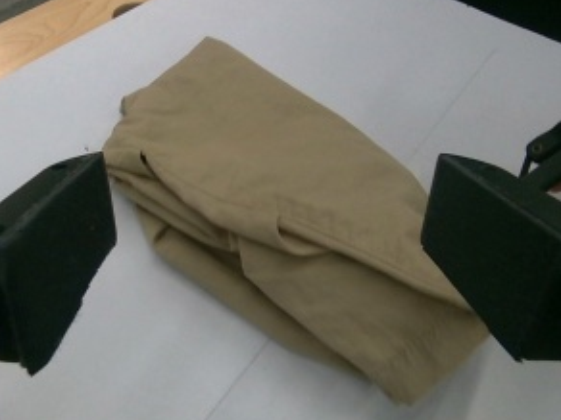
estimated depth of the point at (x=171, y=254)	247 mm.
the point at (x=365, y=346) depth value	206 mm.
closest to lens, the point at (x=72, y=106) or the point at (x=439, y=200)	The point at (x=439, y=200).
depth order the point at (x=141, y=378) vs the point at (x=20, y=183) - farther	The point at (x=20, y=183).
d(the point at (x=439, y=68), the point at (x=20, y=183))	374 mm.
